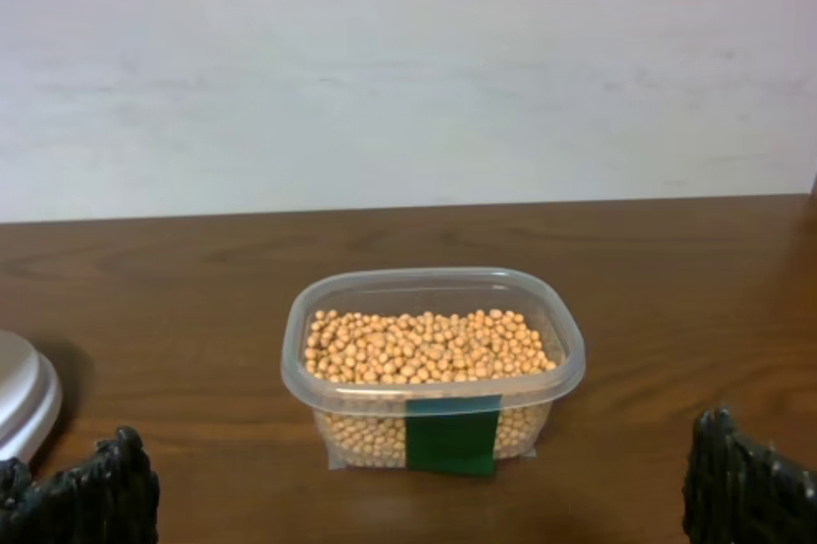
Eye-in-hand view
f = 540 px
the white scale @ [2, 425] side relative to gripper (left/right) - left
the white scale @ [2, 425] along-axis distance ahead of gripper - 15 centimetres
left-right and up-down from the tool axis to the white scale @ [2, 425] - 22 centimetres to the left, 11 centimetres down
